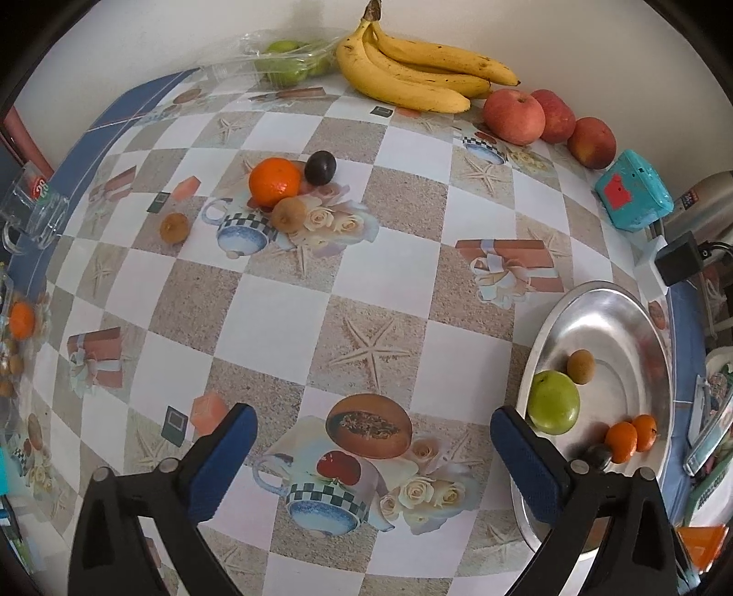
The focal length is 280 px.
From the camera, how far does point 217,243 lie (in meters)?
0.189

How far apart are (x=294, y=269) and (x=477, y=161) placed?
20.4 centimetres

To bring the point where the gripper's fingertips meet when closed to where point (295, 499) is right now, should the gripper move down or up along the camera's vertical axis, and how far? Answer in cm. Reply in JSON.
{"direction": "down", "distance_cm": 7.6}

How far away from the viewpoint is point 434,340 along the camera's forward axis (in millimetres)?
184

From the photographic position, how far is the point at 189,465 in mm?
62

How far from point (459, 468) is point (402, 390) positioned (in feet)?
0.219

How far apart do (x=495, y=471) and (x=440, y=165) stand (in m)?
0.256

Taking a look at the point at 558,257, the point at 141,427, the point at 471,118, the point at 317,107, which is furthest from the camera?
the point at 471,118

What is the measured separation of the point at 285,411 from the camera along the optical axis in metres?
0.163

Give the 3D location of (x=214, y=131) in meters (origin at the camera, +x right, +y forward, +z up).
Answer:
(-0.171, 0.218, 0.208)

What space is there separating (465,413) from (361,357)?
0.078 meters

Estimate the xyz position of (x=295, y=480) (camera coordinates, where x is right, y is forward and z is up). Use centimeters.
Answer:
(-4.7, 15.1, -9.8)

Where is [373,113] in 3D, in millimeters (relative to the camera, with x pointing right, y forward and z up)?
(2, 237, 221)

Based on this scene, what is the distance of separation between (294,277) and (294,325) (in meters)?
0.034

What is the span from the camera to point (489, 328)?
189 mm

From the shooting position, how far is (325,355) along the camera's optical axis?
17.5cm

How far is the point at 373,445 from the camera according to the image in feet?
0.534

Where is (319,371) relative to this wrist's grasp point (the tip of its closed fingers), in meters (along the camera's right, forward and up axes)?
(-0.032, 0.041, 0.005)

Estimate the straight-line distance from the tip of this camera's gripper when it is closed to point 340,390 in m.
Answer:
0.045

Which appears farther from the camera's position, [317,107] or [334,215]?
[317,107]

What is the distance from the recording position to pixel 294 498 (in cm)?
14.8

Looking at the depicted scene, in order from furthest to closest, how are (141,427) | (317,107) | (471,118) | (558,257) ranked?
1. (471,118)
2. (317,107)
3. (558,257)
4. (141,427)

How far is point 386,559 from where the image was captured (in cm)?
14.1

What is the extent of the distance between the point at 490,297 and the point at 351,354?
109 millimetres

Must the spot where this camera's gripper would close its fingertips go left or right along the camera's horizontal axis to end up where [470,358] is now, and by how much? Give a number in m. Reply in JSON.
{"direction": "right", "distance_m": 0.068}

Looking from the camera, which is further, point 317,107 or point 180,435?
point 317,107

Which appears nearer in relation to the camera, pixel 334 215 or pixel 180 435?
pixel 180 435
